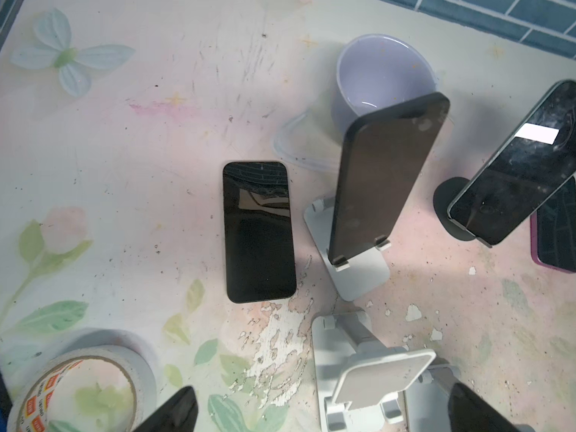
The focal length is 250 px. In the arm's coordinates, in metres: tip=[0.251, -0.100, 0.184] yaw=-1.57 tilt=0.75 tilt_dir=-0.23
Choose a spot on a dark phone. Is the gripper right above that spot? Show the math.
Dark phone: pixel (387, 177)
Where the gripper would land: (281, 349)
Error right in the image ≈ 0.060 m
Error up in the image ≈ 0.116 m
Image right, in the arm's axes = (cos(yaw), sin(yaw)) = (cos(-1.57), sin(-1.57)) = (0.001, -1.000)
Image up, in the arm's axes = (-sin(yaw), cos(yaw)) = (1.000, 0.001)
Move = error right * image right + error up * image up = 0.060 * (0.001, -1.000) + 0.116 * (1.000, 0.001) = (0.116, -0.060) m
Target = tip + move = (0.251, -0.100) + (0.116, -0.060) = (0.367, -0.160) m
Distance to move = sqrt(0.116^2 + (-0.060)^2) = 0.131 m
Lined up (within 0.02 m)? 0.131 >= 0.02, so no
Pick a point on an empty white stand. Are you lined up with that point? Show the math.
Empty white stand: pixel (380, 378)
Where the gripper would land: (281, 349)
Error right in the image ≈ 0.062 m
Error up in the image ≈ -0.011 m
Image right, in the arm's axes = (cos(yaw), sin(yaw)) = (cos(-1.57), sin(-1.57)) = (0.001, -1.000)
Image up, in the arm's axes = (-sin(yaw), cos(yaw)) = (1.000, 0.001)
Move = error right * image right + error up * image up = 0.062 * (0.001, -1.000) + (-0.011) * (1.000, 0.001) = (-0.011, -0.062) m
Target = tip + move = (0.251, -0.100) + (-0.011, -0.062) = (0.240, -0.162) m
Distance to move = sqrt((-0.011)^2 + (-0.062)^2) = 0.063 m
Lined up (within 0.02 m)? 0.063 >= 0.02, so no
